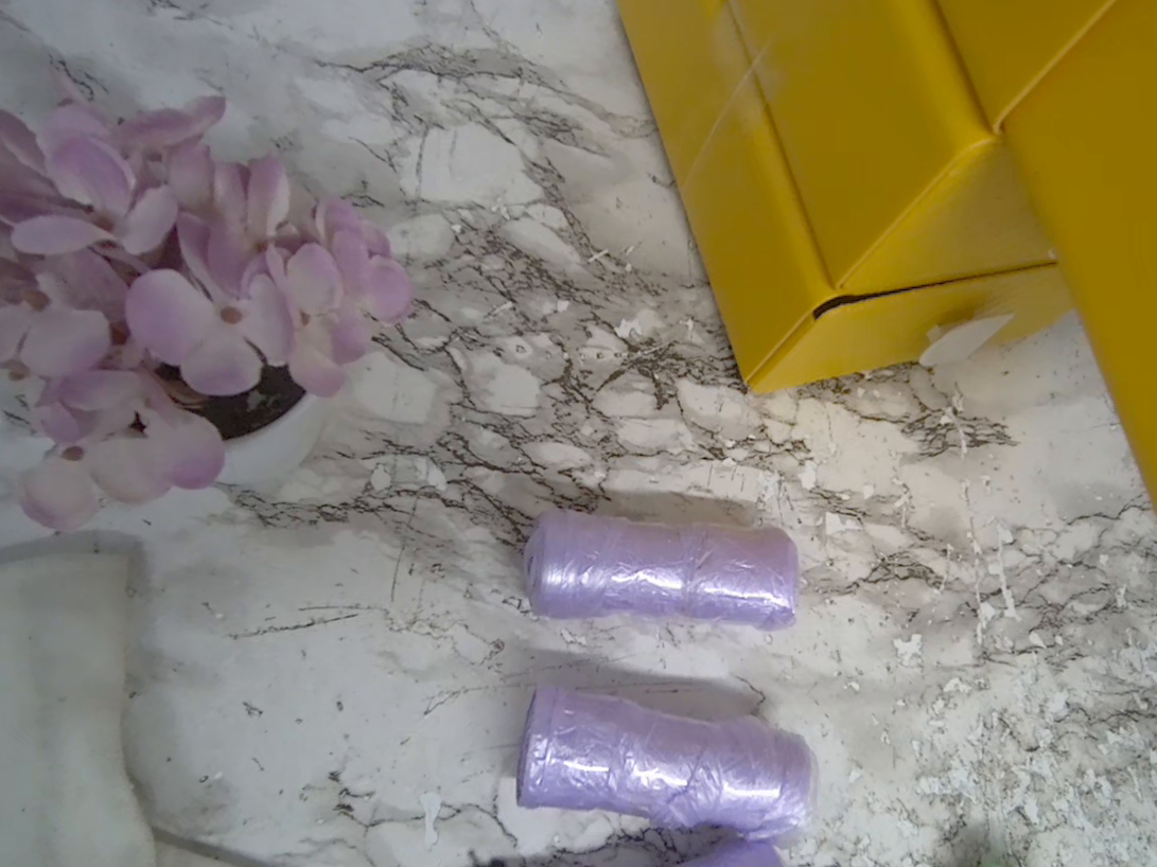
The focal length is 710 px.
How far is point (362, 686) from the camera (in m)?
0.242
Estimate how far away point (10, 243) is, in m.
0.150
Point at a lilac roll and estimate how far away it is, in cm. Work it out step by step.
Location: (607, 755)
Edge pixels: (521, 744), (814, 785)
Apparent size = √((814 - 521)² + (785 - 744)²) = 296 px
Actual size ≈ 10.0 cm
Depth = focal length · actual size / apparent size = 710 · 10.0 / 296 = 24.0 cm
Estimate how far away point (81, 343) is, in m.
0.149
